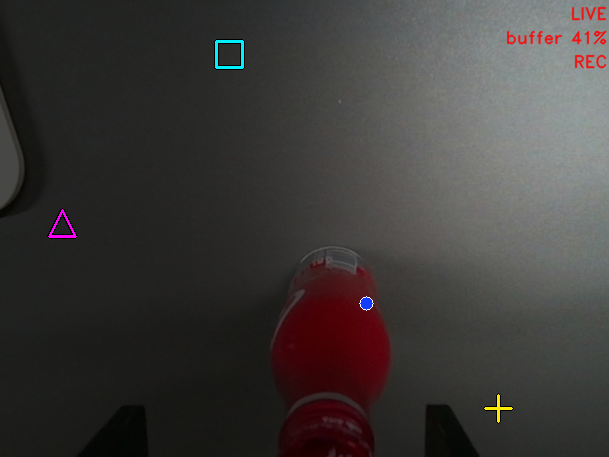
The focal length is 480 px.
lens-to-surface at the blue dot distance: 20.2 centimeters
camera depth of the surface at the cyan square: 28.3 centimeters
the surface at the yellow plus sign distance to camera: 30.8 centimeters
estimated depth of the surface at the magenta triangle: 30.2 centimeters
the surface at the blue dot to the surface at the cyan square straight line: 17.1 centimeters
